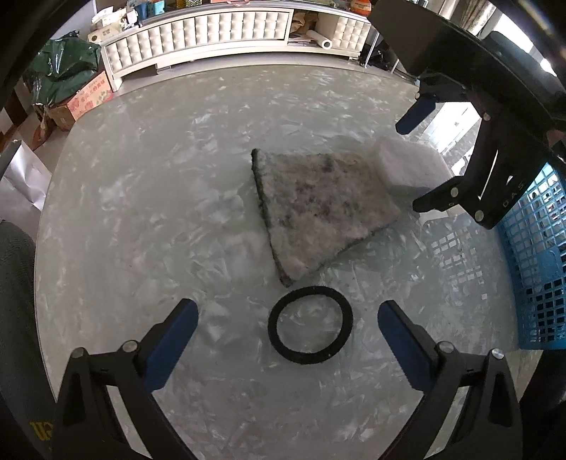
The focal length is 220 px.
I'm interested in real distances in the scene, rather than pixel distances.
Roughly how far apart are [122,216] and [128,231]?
0.017 m

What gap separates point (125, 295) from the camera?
113 millimetres

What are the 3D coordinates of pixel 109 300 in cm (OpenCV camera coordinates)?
(-12.3, 4.4, 10.9)

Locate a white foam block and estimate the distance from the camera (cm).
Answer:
(406, 166), 16.9 cm

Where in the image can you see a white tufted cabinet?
(219,32)

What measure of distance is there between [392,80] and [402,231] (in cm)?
32.2

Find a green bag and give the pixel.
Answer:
(63,67)

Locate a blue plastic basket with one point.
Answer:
(537, 268)

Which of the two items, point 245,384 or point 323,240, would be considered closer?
point 245,384

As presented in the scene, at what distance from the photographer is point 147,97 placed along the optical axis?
0.185m

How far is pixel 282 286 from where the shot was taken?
5.21 inches

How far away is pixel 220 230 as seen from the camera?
140 mm

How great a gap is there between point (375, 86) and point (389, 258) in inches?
10.97

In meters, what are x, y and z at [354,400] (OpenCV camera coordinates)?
(0.046, 0.109, 0.109)

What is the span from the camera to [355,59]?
118.0cm

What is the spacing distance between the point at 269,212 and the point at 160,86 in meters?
0.240

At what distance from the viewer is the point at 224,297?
0.125 m

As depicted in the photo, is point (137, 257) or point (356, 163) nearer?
point (137, 257)

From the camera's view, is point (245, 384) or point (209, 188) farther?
point (209, 188)

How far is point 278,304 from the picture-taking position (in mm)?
126

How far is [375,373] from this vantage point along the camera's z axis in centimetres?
11.8

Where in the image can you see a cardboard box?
(84, 99)
